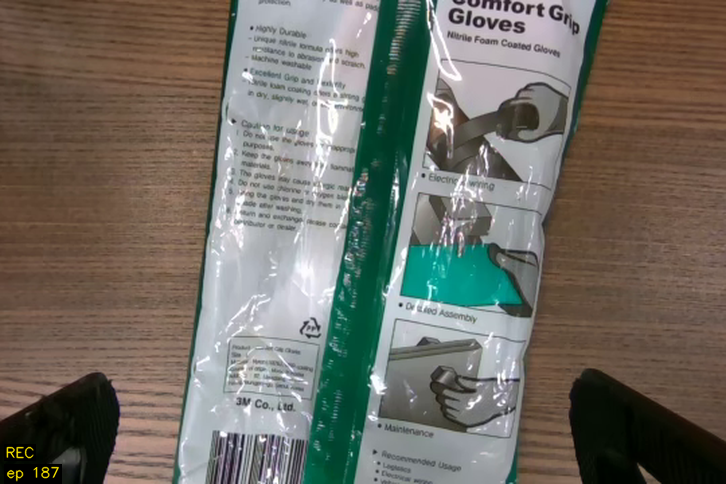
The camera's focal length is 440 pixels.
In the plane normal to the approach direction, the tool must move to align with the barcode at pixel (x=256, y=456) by 3.3 cm left and 7.4 cm down.
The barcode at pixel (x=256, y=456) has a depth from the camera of 16.6 cm.
